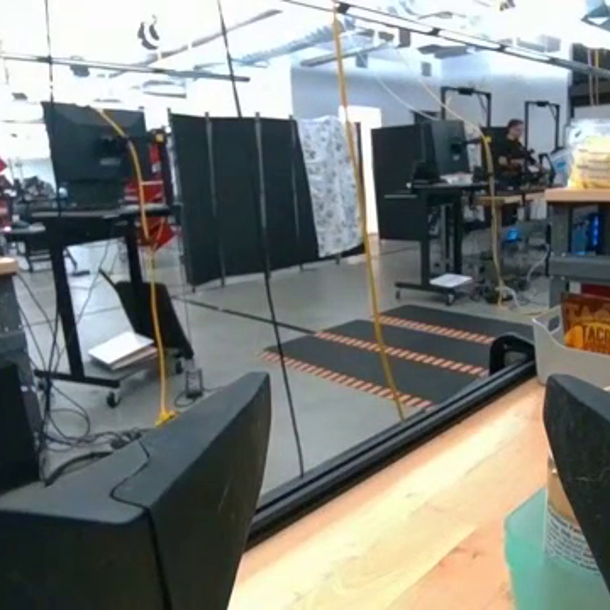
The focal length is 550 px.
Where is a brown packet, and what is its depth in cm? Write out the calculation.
Pixel: (597, 316)
Edge pixels: (593, 352), (602, 296)
Apparent size = sqrt((602 - 593)^2 + (352 - 296)^2) = 57 px
Actual size ≈ 6.5 cm
Distance = focal length * actual size / apparent size = 550 * 6.5 / 57 = 62.7 cm
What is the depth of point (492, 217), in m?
4.28
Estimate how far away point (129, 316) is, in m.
3.13
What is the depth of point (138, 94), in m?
4.58
